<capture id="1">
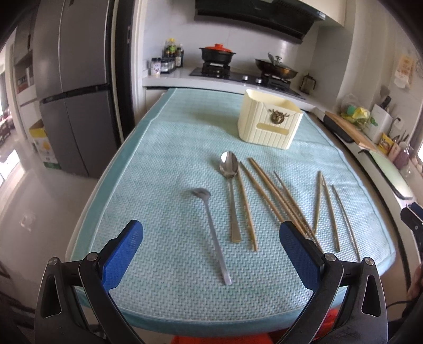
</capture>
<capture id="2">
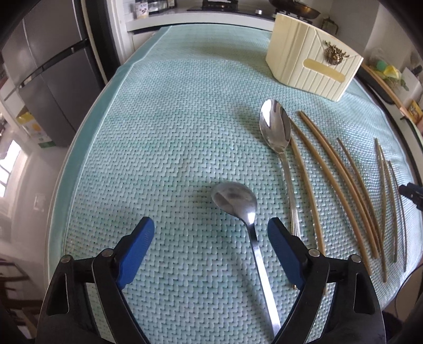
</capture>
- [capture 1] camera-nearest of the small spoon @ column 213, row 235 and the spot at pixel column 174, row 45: the small spoon @ column 213, row 235
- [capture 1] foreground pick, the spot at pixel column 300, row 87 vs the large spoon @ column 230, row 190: the large spoon @ column 230, row 190
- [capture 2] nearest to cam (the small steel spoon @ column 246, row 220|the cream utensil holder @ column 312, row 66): the small steel spoon
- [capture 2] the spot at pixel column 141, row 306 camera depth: 9.2cm
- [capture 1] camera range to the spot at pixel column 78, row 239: 18.5cm
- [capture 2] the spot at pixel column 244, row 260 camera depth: 11.6cm
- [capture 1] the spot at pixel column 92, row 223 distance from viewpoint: 21.1cm
